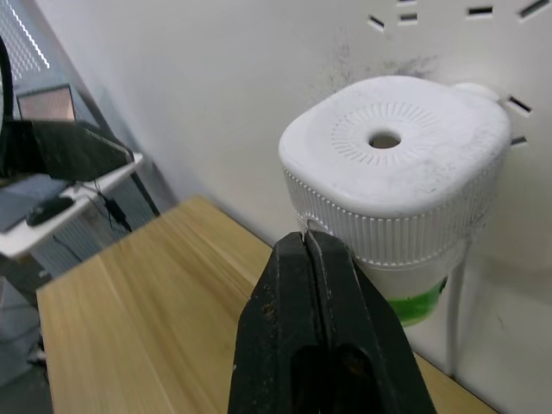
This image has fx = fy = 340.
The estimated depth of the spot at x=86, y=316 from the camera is 19.6 inches.
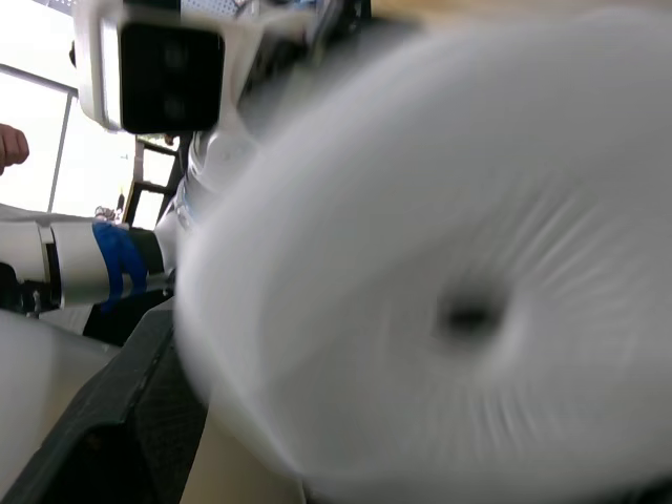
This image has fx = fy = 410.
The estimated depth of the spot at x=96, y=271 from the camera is 11.6 inches.
